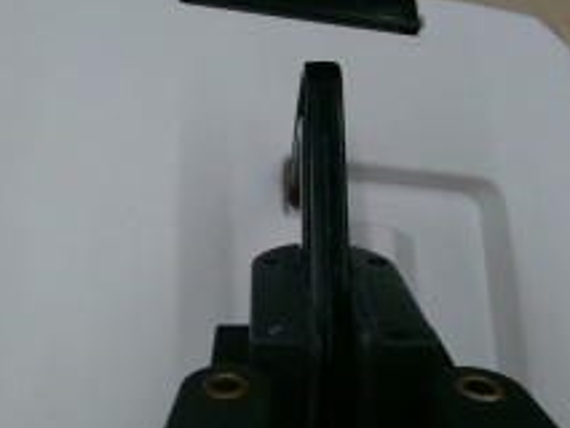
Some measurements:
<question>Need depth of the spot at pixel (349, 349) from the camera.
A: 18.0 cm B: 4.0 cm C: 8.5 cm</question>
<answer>C</answer>
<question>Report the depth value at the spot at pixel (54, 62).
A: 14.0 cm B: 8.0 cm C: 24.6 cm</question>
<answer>A</answer>
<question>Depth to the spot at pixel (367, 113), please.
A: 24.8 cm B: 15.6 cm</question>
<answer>B</answer>
